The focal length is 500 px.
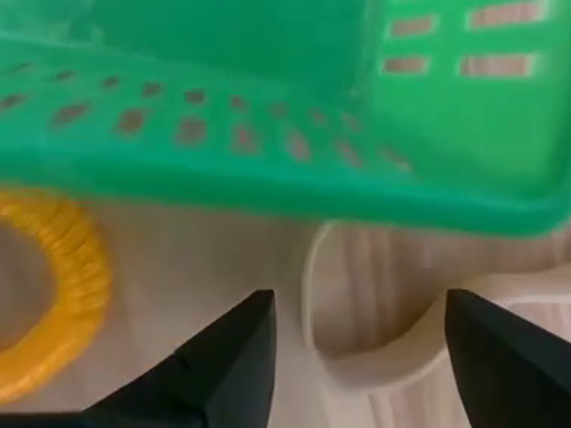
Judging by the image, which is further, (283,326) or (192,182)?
(283,326)

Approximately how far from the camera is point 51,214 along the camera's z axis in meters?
0.10

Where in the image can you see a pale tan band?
[542, 277]

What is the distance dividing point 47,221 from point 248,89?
0.05 m

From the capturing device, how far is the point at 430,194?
6.2cm

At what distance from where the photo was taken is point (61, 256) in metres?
0.10

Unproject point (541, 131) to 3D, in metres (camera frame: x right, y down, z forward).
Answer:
(0.033, -0.011, 0.061)

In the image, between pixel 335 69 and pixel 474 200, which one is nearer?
pixel 474 200

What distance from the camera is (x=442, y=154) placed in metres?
0.08

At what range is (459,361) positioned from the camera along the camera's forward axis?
9.4 cm

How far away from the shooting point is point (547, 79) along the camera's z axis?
0.06 metres

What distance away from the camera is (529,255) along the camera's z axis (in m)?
0.12

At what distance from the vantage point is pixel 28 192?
10.2cm

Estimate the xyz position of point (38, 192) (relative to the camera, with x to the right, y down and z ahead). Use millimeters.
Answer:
(-49, -4, 102)

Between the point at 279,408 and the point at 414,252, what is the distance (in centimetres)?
5.3

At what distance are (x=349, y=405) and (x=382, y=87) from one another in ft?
0.27

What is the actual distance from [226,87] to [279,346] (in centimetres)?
6.2

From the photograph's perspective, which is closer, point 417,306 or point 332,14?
point 332,14
